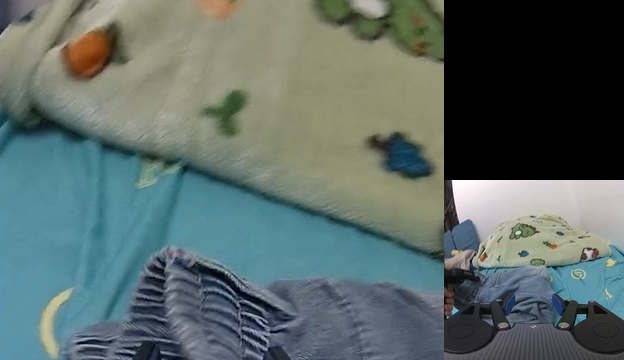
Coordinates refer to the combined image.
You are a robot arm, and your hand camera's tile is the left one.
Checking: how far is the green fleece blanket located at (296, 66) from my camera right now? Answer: 41.8 centimetres
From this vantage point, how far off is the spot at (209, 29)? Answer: 43.1 centimetres
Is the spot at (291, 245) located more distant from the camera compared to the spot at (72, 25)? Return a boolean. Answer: false
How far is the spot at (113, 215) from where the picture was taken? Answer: 35.9 centimetres
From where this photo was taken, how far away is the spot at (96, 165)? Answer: 39.3 centimetres
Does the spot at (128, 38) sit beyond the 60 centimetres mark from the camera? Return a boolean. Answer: false
